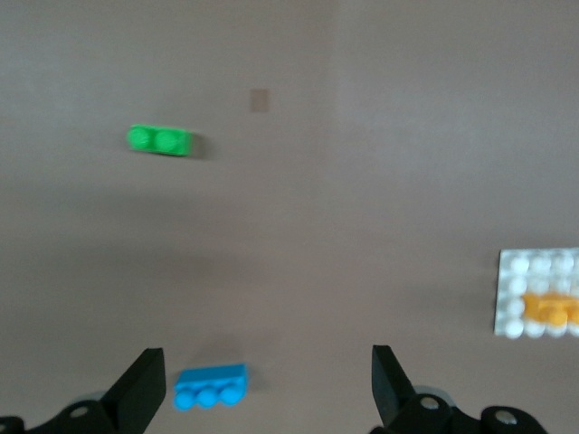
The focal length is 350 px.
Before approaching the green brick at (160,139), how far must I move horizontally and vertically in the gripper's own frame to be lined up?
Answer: 0.148 metres to the left, then 0.137 metres up
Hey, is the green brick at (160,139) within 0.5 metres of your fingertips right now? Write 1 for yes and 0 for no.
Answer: 1
